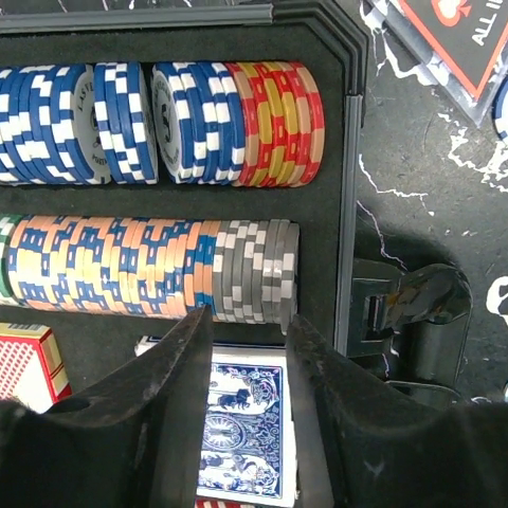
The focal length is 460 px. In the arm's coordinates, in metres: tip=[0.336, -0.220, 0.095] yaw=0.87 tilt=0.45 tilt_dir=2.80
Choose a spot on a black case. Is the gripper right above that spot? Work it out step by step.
Black case: at (307, 32)
Where the gripper would land: (250, 301)
Offset right in the image: about 0.013 m
Offset up in the image: about 0.082 m
Image right, in the arm's axes = (cos(yaw), sin(yaw)) = (cos(0.87), sin(0.87)) = (0.645, 0.764)
Image up, in the arm's axes = (-sin(yaw), cos(yaw)) = (-0.764, 0.645)
Move = offset right * image right + offset up * image up = 0.013 * (0.645, 0.764) + 0.082 * (-0.764, 0.645) = (-0.054, 0.063) m
Goal = tip + move = (0.336, -0.220) + (-0.054, 0.063) = (0.282, -0.157) m
Length of the move = sqrt((-0.054)^2 + 0.063^2) = 0.083 m
Lined up (within 0.02 m)? 0.083 >= 0.02, so no
